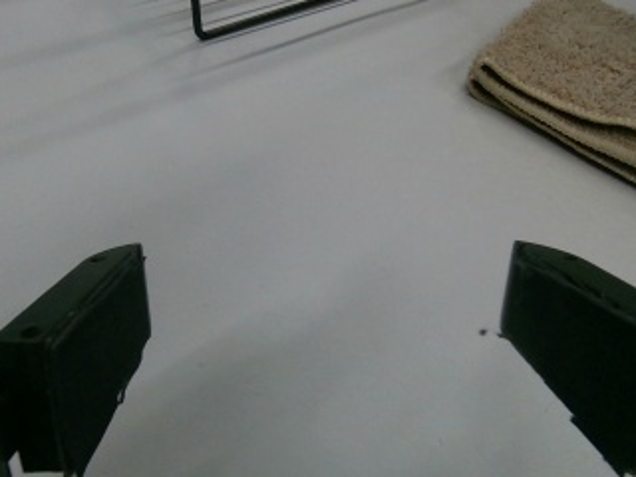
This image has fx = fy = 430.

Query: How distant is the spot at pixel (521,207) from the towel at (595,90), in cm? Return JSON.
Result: {"result_cm": 9.1}
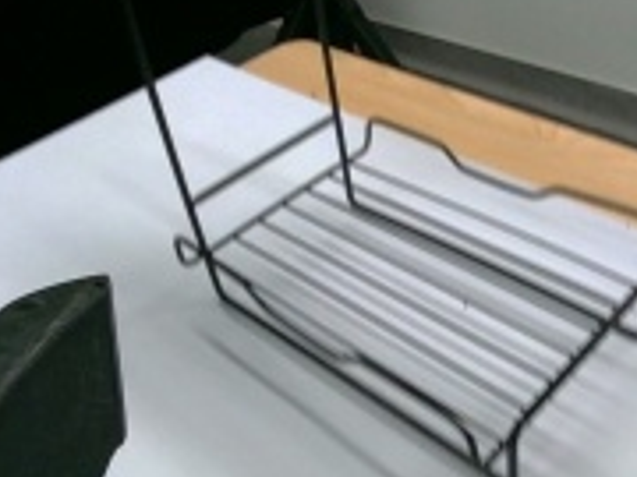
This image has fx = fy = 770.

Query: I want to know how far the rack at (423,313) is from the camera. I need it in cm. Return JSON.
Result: {"result_cm": 39.6}
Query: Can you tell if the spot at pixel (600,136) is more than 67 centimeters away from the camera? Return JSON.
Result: {"result": true}
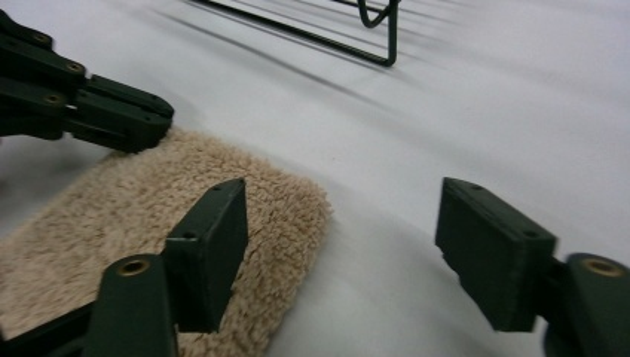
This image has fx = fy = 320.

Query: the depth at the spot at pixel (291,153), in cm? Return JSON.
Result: {"result_cm": 16.0}
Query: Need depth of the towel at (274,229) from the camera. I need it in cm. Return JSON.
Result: {"result_cm": 11.1}
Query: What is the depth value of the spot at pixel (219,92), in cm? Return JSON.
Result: {"result_cm": 19.6}
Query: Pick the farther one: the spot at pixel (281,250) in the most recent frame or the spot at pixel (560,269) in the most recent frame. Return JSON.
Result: {"result": "spot at pixel (281,250) in the most recent frame"}
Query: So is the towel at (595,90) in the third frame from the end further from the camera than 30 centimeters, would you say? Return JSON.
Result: {"result": false}
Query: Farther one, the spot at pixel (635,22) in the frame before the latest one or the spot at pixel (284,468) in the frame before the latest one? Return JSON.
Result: {"result": "spot at pixel (635,22) in the frame before the latest one"}
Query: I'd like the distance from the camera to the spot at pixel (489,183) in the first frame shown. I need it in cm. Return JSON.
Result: {"result_cm": 19.3}
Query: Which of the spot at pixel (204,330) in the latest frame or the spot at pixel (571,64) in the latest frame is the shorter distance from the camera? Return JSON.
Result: {"result": "spot at pixel (204,330) in the latest frame"}
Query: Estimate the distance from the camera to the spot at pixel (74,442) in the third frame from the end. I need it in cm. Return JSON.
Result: {"result_cm": 6.2}
